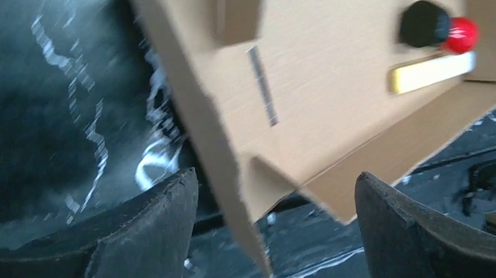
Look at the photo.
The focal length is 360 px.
**Question:** Relative to the gripper, how far over to the left or right is the black cap at column 425, row 23 (metres)?
**Answer:** 0.126 meters to the right

**Question:** With respect to the gripper, is the cardboard at column 248, row 34 located on the left or on the right?
**Answer:** left

**Question:** How far should the end effector advance along its axis to be level with the black cap at column 425, row 23 (metres)?
**Answer:** approximately 0.188 meters

**Question:** How far away from the viewer does the cardboard at column 248, row 34 sit (metres)?
**Answer:** approximately 0.210 meters

